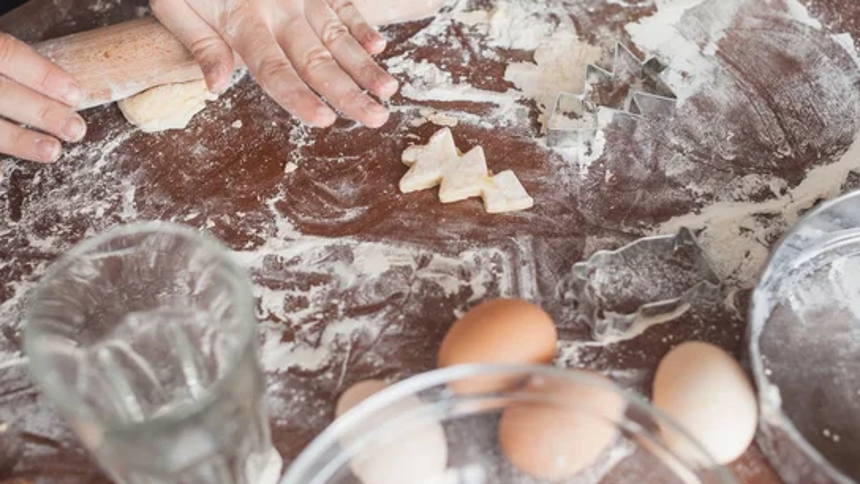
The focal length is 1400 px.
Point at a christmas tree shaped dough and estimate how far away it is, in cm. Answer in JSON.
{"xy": [460, 176], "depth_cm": 72.1}
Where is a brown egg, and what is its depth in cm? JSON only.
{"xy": [560, 427], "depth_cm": 60.4}
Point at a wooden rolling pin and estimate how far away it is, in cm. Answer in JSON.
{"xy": [174, 64], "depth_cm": 76.5}
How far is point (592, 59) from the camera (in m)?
0.79
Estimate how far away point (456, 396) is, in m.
0.62
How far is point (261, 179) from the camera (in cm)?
73.9
